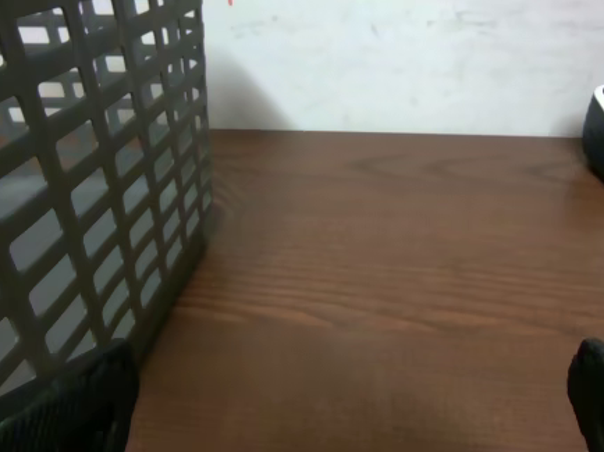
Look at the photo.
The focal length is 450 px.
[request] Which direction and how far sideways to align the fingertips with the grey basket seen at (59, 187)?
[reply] It's 4.6in left.
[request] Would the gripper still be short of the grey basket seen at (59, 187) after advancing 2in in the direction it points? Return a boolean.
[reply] True
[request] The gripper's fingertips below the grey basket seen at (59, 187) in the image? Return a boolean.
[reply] True.
